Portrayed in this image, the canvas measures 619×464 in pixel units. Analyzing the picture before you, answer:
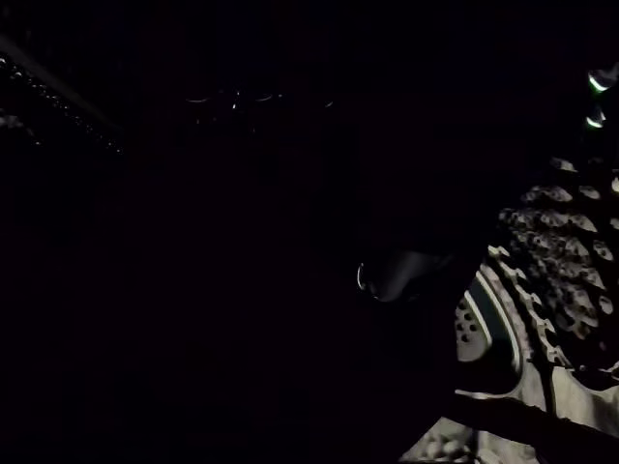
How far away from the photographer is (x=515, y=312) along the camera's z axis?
1.302 feet

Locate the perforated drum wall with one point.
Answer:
[561,243]

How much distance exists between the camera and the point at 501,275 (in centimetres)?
41.0

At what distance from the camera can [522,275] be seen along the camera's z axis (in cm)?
38.8

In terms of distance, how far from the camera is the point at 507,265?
0.401 meters
